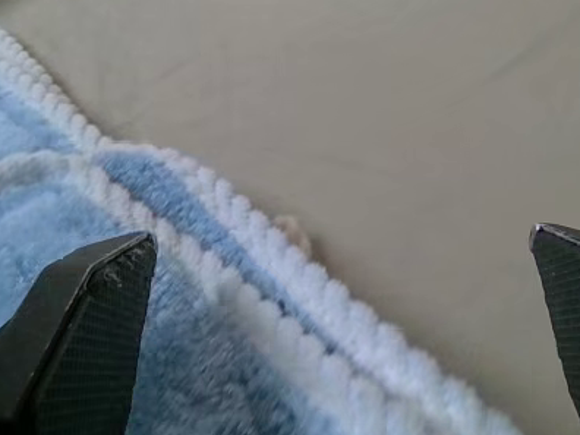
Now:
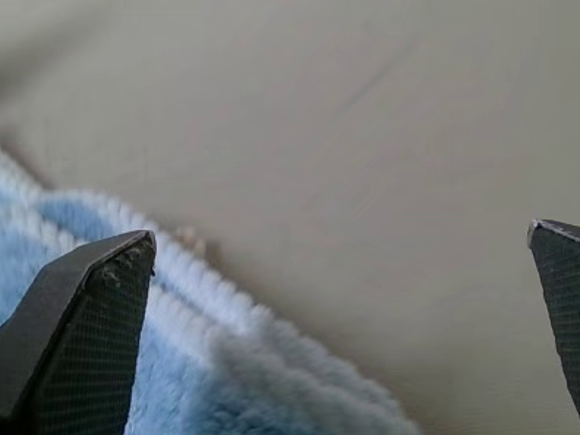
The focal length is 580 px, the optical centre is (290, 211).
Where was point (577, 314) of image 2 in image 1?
on the gripper
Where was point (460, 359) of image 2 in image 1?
out of view
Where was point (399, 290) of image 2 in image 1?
hidden
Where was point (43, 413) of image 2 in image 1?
on the gripper
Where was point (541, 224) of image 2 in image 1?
on the gripper
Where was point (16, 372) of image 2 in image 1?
on the gripper
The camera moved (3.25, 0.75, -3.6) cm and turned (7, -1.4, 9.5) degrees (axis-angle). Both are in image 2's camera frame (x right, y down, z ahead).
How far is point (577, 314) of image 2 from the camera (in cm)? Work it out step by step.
Same point in image 1: it moves with the camera, so can't triangulate
Depth ≈ 8.7 cm
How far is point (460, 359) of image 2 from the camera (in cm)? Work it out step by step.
Same point in image 1: out of view, so can't triangulate
Depth ≈ 12.3 cm
